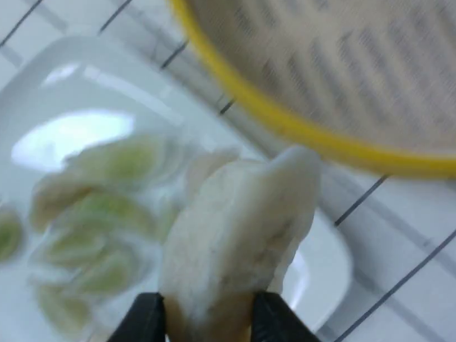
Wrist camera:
Prompt: Please check if the whitish dumpling at x=62, y=187's width goes beyond 1 cm.
Response: yep

Prompt: If I'm looking through this camera, how far away is the whitish dumpling at x=62, y=187 in centimeters? Use a full sentence.
Response: The distance from the camera to the whitish dumpling at x=62, y=187 comes out to 30.0 cm.

